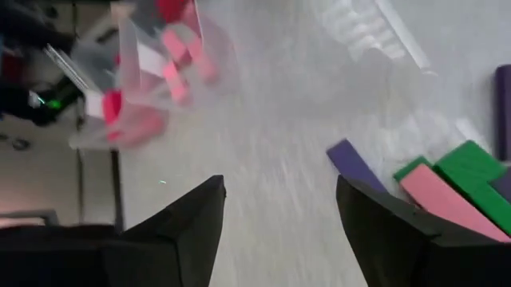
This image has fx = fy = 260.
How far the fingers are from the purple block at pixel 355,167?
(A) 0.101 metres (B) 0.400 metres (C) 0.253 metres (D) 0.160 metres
D

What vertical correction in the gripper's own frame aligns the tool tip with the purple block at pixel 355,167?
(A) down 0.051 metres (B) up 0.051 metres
A

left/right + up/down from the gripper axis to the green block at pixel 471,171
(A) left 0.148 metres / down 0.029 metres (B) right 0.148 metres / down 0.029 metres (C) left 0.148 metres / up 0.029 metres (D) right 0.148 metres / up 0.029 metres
B

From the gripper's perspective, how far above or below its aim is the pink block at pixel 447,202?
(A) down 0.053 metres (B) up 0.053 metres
A

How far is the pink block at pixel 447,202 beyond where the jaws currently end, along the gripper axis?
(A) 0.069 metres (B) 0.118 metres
A

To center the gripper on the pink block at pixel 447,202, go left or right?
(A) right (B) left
A

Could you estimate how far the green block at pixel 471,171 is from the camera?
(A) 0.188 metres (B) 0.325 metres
A

